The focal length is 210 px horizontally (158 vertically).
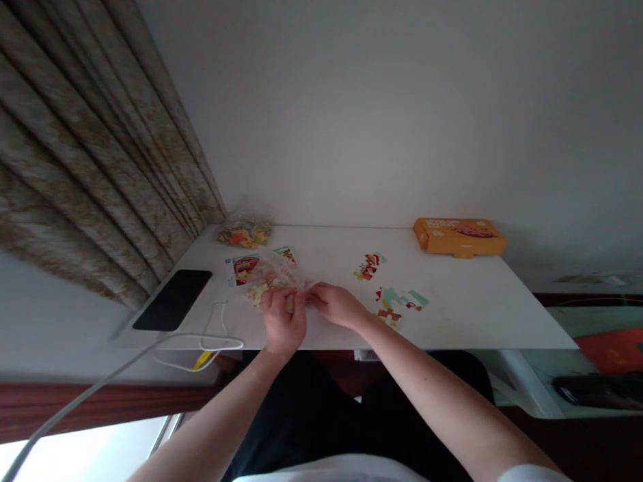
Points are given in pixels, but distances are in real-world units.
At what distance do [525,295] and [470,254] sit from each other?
174 millimetres

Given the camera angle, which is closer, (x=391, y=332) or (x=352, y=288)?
(x=391, y=332)

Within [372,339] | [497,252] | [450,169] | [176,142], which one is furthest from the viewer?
[450,169]

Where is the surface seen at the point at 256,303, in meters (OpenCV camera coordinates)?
(-0.136, 0.173, 0.456)

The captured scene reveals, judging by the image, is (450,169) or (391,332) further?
(450,169)

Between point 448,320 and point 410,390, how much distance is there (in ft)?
0.678

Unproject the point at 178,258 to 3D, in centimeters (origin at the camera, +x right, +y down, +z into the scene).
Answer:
(-38.0, 6.3, 59.4)

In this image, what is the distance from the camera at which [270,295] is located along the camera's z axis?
0.367m

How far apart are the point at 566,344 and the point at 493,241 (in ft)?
1.092

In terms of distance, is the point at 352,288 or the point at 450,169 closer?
the point at 352,288

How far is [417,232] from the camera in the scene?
0.663 m

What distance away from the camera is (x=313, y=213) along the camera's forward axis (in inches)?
25.94

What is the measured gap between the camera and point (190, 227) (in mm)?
612

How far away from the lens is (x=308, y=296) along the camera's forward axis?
0.426m

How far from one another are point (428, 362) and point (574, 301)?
1.536 m

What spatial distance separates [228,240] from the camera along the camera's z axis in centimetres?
63.2

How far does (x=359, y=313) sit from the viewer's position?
366 millimetres

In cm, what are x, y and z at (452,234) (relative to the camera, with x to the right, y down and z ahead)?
(38.2, -2.6, 59.5)

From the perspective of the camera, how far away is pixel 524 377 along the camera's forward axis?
23.00 inches

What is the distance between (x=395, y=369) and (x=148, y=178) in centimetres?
64.4

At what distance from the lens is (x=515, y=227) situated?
30.31 inches

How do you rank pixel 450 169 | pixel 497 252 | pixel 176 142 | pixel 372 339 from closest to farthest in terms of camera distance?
1. pixel 372 339
2. pixel 176 142
3. pixel 497 252
4. pixel 450 169

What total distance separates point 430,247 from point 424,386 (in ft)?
1.400
